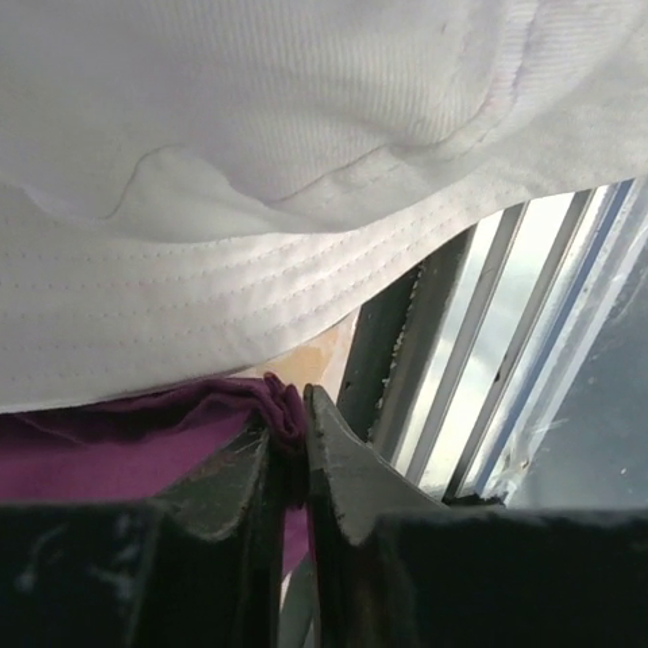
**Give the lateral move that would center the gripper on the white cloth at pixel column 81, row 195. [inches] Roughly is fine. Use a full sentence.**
The side-to-side move that centers the gripper on the white cloth at pixel column 81, row 195 is 2 in left.

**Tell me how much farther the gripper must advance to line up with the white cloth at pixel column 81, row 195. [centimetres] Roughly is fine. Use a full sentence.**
Counting only the direction the gripper points, the white cloth at pixel column 81, row 195 is ahead of the jaw tips by 2 cm.

